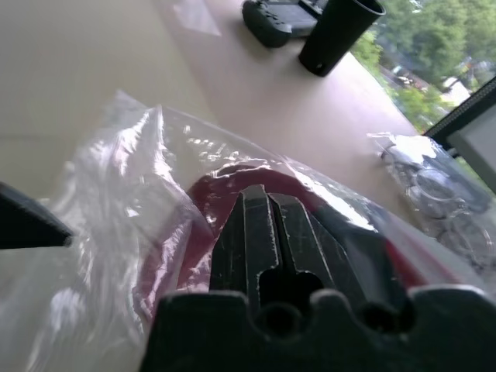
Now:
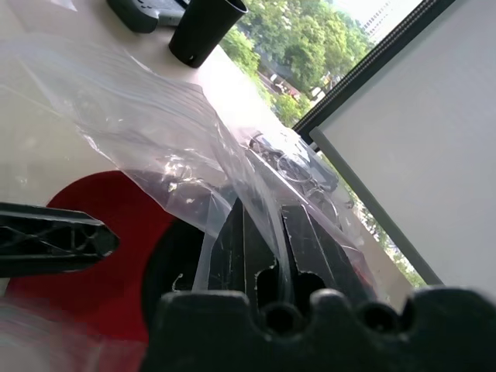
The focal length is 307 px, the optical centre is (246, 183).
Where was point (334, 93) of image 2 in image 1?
[485, 87]
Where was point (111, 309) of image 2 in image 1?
hidden
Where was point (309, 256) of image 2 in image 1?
on the gripper
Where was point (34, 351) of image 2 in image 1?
hidden
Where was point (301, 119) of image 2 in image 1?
[437, 120]
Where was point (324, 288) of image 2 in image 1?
on the gripper
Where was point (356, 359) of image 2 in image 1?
on the gripper
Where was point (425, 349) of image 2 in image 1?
on the gripper
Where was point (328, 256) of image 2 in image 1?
on the gripper
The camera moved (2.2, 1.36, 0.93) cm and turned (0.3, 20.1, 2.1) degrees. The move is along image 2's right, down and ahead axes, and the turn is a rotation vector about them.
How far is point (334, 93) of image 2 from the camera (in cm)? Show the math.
Same point in image 1: (485, 87)
Lens distortion: small
Without the rotation = (485, 87) rotated by (-0.3, -20.1, -2.1) degrees = (342, 99)
Shift in x = 342 - 334 = 8 px, too small to triangulate
Depth by eye ≈ 72.6 cm
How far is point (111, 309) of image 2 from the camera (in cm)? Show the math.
Same point in image 1: hidden, so can't triangulate
Depth by eye ≈ 14.6 cm
